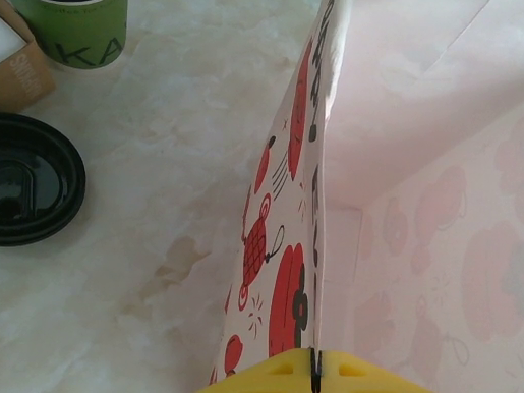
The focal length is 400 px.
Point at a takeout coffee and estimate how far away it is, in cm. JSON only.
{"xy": [73, 17], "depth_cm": 25.3}
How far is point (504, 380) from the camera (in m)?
0.20
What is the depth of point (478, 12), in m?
0.17
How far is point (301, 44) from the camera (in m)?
0.41
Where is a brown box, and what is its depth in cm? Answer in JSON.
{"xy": [17, 67], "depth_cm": 26.8}
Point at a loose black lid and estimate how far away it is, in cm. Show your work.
Position in the image: (25, 179)
Edges: (40, 121), (40, 239)
Size in the image = 239 - 121 = 118 px
True size: about 8.4 cm
Depth = focal length * true size / size in the image = 400 * 8.4 / 118 = 28.5 cm
